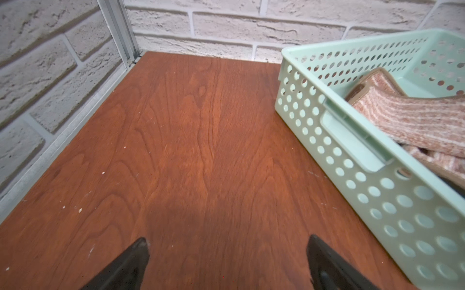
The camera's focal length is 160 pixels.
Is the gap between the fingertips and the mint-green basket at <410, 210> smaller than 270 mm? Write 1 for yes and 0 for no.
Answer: 1
